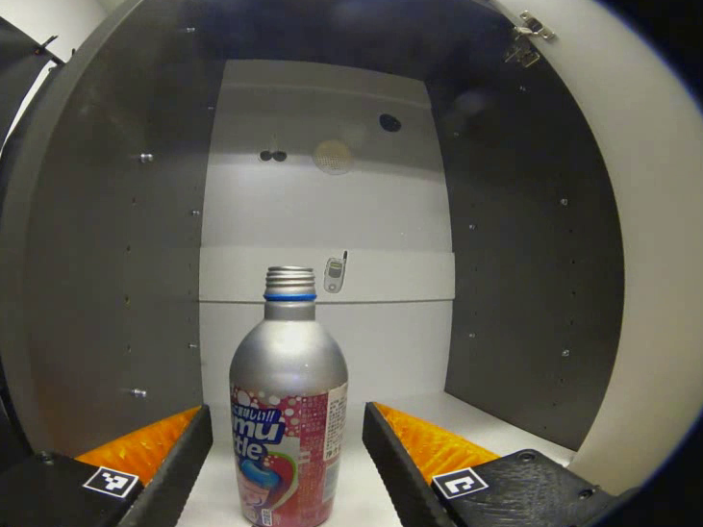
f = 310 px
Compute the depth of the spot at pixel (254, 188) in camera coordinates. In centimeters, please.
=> approximately 33.3 cm
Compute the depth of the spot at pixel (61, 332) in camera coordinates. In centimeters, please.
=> approximately 7.9 cm
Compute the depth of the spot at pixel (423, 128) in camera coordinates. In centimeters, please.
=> approximately 41.6 cm
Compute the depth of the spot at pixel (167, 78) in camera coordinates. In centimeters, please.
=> approximately 16.4 cm
